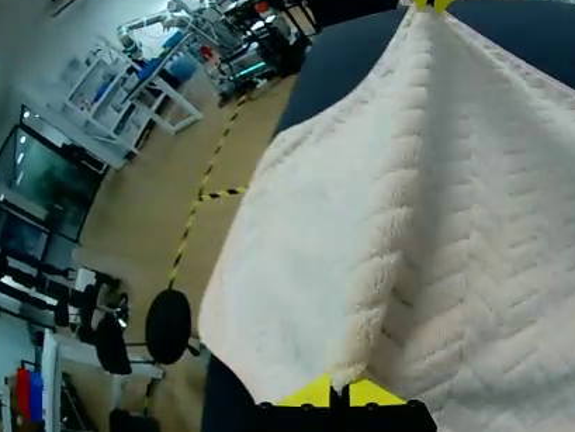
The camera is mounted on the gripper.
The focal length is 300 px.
Find the distance between the spot at (187, 186) and the camera. Use meters.
2.2 m
How far is the spot at (196, 380) from me, looking through this camera (meters)?
1.3 m
Of the two, the spot at (298, 102) and the spot at (193, 30), which one is farther back?
The spot at (193, 30)
I'd like the distance from the camera to the spot at (338, 31). Use meters.
0.6 m
